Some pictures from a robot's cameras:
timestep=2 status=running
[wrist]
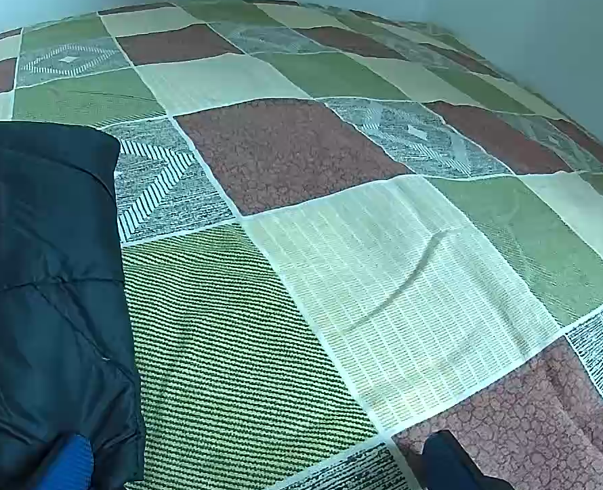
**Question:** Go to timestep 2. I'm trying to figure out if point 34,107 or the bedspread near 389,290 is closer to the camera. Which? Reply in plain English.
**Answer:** Between point 34,107 and the bedspread near 389,290, the lens is nearest to the bedspread near 389,290.

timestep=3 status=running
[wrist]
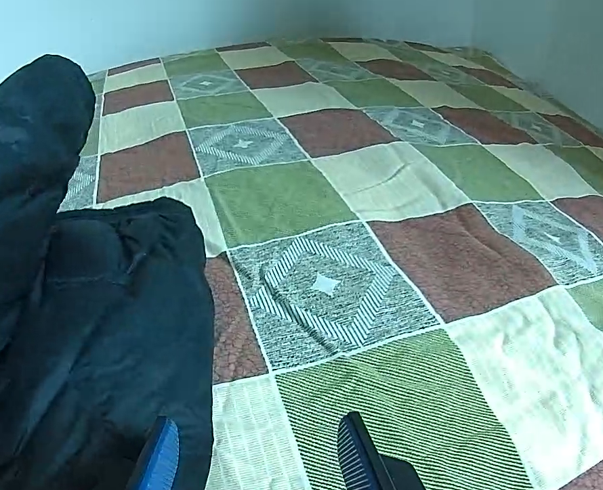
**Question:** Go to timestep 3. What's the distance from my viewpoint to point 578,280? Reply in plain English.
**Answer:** From the lens, point 578,280 is about 258mm away.

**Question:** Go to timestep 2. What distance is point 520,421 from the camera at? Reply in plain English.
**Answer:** The distance from the camera to point 520,421 is 126mm.

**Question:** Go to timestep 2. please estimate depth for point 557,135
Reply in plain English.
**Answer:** The scene depth at point 557,135 is 401mm.

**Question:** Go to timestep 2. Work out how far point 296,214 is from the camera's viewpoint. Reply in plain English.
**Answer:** From where the picture was taken, point 296,214 is about 187mm away.

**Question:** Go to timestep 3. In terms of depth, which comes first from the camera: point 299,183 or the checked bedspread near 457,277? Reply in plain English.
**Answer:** Of the two, point 299,183 and the checked bedspread near 457,277, the one nearest the camera is the checked bedspread near 457,277.

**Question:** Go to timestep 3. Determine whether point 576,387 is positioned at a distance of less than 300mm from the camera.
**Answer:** yep

